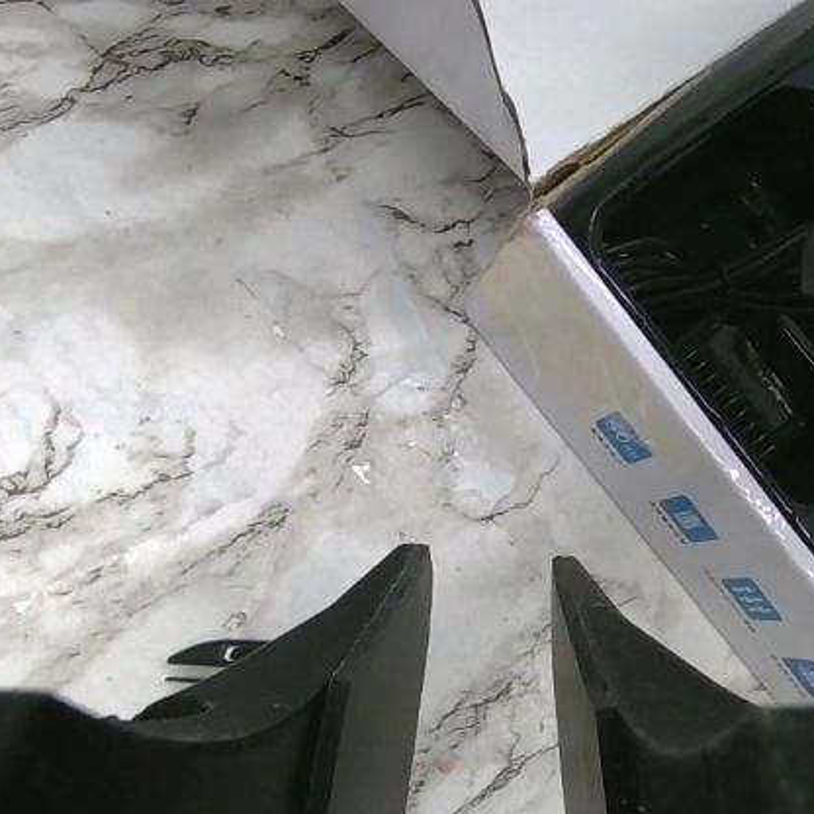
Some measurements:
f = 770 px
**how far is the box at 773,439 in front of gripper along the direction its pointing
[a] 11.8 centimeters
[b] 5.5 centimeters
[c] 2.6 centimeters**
b

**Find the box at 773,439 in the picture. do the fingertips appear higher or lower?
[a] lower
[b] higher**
a

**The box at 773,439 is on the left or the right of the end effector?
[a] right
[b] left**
a

